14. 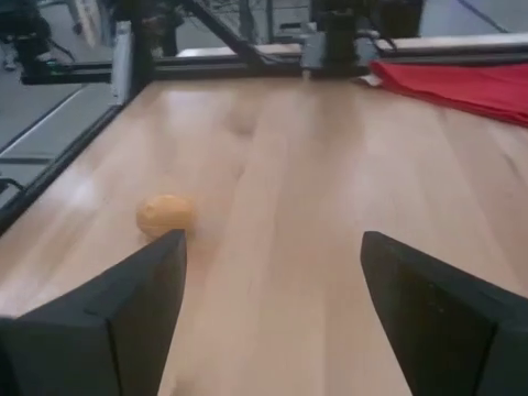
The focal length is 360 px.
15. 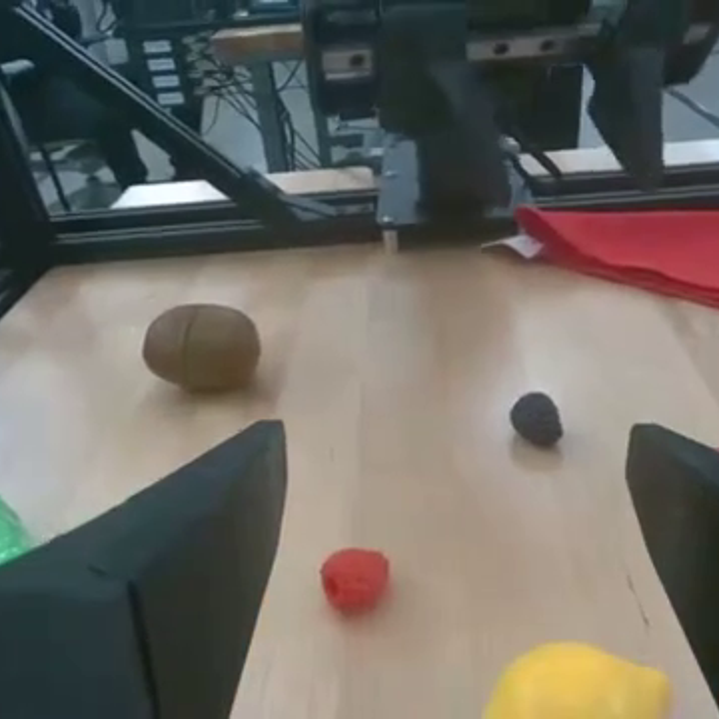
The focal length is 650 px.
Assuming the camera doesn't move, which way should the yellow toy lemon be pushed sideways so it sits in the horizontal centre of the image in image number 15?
Left.
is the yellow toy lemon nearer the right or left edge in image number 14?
Left.
